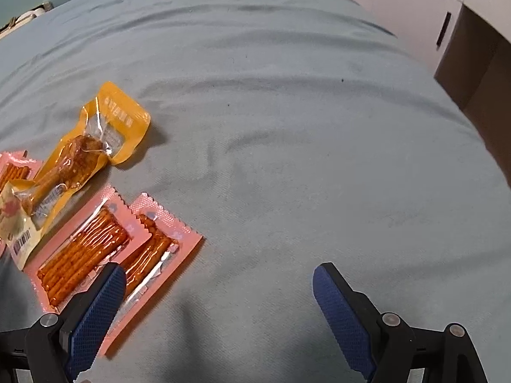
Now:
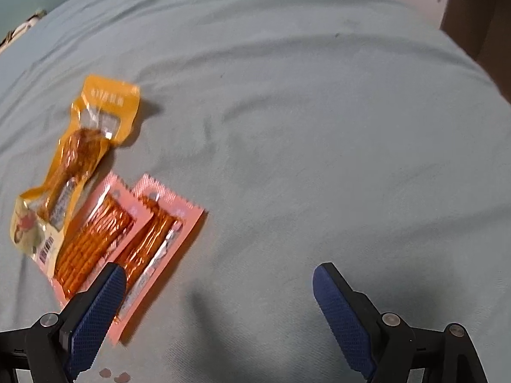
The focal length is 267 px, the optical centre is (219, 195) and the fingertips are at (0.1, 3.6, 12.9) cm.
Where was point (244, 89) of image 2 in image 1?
[250, 121]
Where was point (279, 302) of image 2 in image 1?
[271, 327]
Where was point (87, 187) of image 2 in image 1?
[75, 197]
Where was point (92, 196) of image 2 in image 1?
[83, 207]
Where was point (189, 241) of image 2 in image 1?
[185, 264]
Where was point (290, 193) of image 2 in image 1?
[287, 226]
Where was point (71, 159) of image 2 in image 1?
[66, 165]
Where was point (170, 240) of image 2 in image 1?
[166, 261]
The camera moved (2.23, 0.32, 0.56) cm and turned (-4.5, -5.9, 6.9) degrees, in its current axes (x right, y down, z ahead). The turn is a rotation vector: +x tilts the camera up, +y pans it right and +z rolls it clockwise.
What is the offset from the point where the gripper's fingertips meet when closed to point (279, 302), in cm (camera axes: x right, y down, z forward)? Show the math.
Same point in image 1: (271, 327)
Lens distortion: significant, but it mostly cancels in the depth
Without the rotation = (271, 327) rotated by (4.5, 5.9, -6.9) degrees = (312, 296)
Parallax in x = 312 - 279 = 33 px
Pixels from centre = 312 - 219 = 93 px
Depth = (focal length * move right - pixels from centre * move ahead) / parallax = (267 * 2.23 - 93 * 0.56) / 33 = (595.41 - 52.08) / 33 = 543.33 / 33 = 16.5 cm
Right of the camera ≈ 4.0 cm
Down from the camera ≈ 7.1 cm
From the fingertips = (right, down, depth) - fingertips = (4.0, 7.1, 16.5) - (0.1, 3.6, 12.9) = (3.9, 3.5, 3.6) cm
Between the fingers? no
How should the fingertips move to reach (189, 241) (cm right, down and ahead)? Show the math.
Same point in image 1: (185, 264)
Lens distortion: small
Without the rotation = (185, 264) rotated by (4.5, 5.9, -6.9) degrees = (220, 244)
Parallax in x = 220 - 189 = 31 px
Pixels from centre = 220 - 219 = 1 px
Depth = (focal length * move right - pixels from centre * move ahead) / parallax = (267 * 2.23 - 1 * 0.56) / 31 = (595.41 - 0.56) / 31 = 594.85 / 31 = 19.2 cm
Right of the camera = (x - centre x) * depth / focal length = (189 - 219) * 19.2 / 267 = -2.2 cm
Down from the camera = (y - centre y) * depth / focal length = (241 - 195) * 19.2 / 267 = 3.3 cm
From the fingertips = (right, down, depth) - fingertips = (-2.2, 3.3, 19.2) - (0.1, 3.6, 12.9) = (-2.3, -0.3, 6.3) cm
Between the fingers? no
